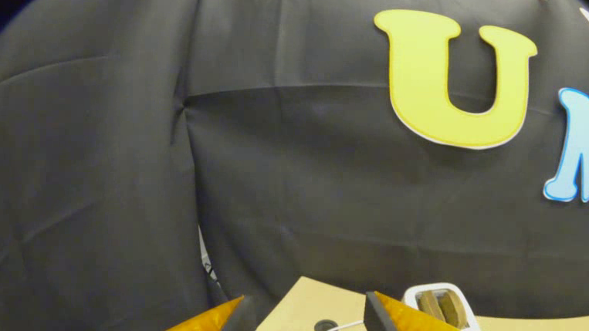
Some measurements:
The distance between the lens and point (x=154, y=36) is 53.1cm.
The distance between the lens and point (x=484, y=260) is 46.1cm.
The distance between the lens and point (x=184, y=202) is 68.7cm.
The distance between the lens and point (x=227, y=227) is 76.6cm.
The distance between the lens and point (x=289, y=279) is 73.1cm.
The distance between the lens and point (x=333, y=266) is 64.6cm.
